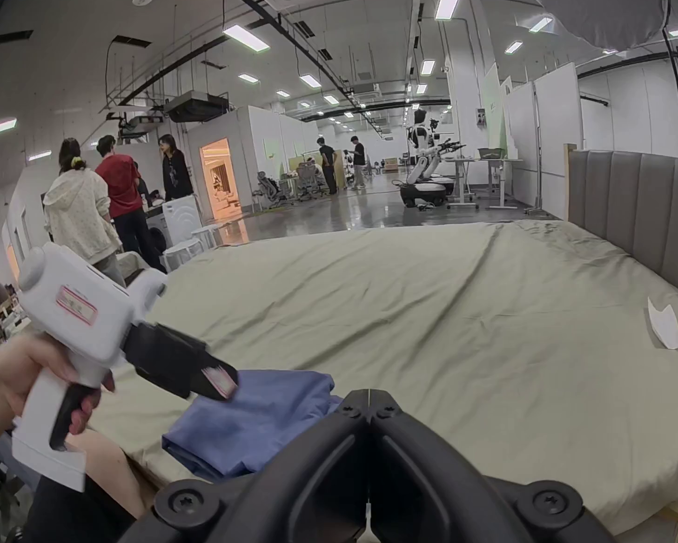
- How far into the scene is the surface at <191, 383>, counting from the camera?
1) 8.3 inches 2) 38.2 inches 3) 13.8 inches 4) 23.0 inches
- 1)
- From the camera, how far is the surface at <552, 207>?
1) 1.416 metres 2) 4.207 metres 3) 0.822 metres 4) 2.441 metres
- 4)
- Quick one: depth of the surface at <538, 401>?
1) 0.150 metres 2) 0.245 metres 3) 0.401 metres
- 2)
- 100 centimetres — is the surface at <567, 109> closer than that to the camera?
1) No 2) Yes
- 1)
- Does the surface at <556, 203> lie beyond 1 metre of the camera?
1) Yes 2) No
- 1)
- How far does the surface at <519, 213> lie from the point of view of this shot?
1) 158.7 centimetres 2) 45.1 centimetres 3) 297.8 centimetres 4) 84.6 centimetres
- 3)
